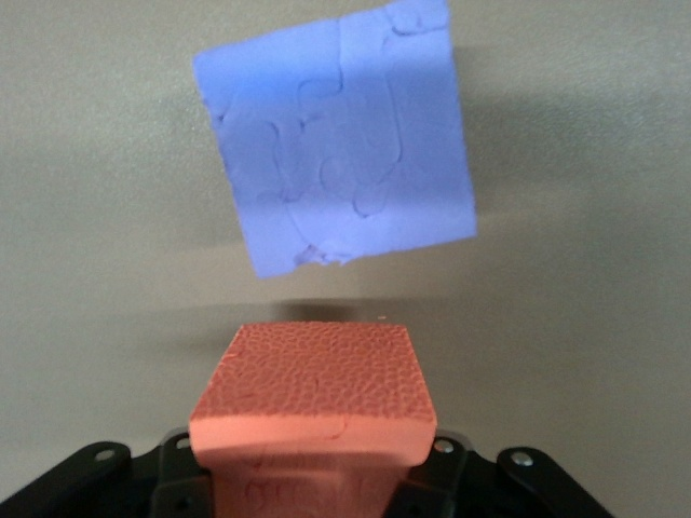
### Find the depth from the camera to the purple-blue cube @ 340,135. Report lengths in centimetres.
10.3 cm

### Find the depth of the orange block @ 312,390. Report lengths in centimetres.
10.6 cm

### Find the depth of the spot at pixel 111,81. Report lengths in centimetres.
15.5 cm

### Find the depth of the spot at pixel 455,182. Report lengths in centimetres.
10.7 cm

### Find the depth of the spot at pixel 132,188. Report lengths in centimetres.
16.7 cm

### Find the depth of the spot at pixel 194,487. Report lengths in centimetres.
8.9 cm

